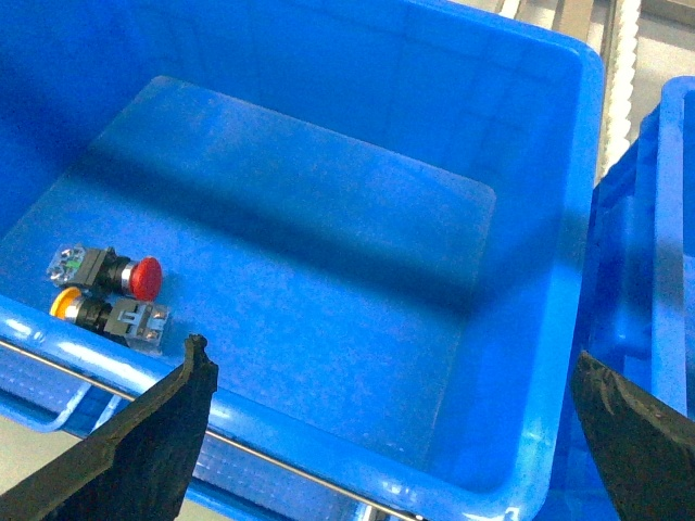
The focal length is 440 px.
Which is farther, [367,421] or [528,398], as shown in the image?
[367,421]

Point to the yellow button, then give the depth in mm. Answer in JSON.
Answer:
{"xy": [105, 316], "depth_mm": 313}

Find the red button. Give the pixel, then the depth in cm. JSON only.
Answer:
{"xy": [114, 272], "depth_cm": 33.4}

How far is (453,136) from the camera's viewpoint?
403 mm

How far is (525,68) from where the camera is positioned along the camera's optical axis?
1.065ft

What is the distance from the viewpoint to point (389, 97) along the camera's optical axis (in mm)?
391

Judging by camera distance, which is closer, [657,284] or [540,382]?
[540,382]

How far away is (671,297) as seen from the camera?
215 millimetres

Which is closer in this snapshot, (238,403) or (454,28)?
(238,403)

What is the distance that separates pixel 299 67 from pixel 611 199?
289mm

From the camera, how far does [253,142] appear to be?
0.44 meters

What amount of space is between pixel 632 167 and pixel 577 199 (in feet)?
0.35

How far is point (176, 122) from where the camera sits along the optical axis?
448 mm

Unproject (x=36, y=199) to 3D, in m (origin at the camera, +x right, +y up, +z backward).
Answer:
(-0.289, 0.066, -0.391)

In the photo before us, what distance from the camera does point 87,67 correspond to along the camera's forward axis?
1.285ft

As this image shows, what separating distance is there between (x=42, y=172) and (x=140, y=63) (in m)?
0.15

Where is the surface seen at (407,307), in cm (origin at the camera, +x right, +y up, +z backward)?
(4.6, -3.2, -37.7)

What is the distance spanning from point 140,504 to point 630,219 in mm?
288

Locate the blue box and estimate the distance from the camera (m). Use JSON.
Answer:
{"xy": [326, 262], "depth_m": 0.393}

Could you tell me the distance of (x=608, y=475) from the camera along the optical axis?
0.289 feet
